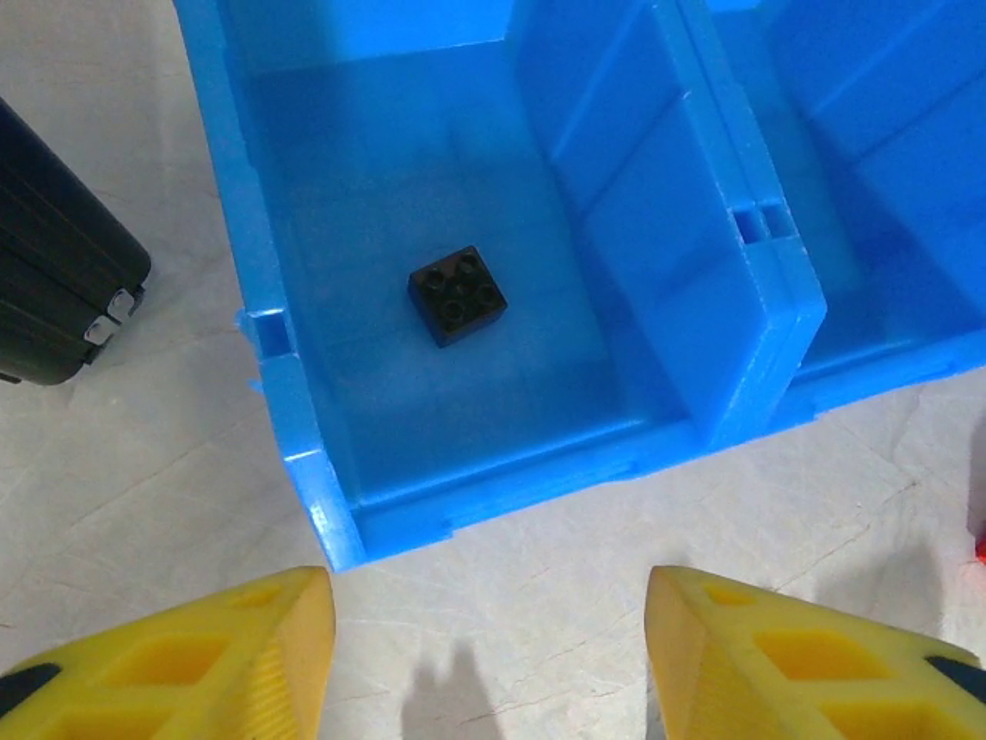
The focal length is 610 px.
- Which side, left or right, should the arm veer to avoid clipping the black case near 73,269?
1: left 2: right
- 2: right
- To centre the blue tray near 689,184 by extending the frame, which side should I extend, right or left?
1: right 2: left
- 1: right
